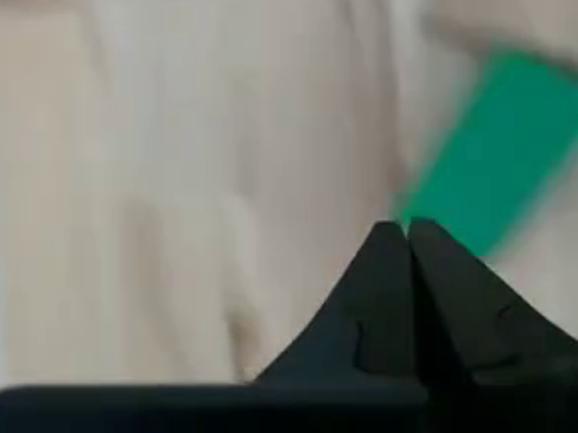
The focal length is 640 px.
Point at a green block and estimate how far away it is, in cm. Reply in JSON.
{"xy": [533, 108], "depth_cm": 16.4}
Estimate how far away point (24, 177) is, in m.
0.199
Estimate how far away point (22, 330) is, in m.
0.201
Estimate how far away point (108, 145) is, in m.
0.194
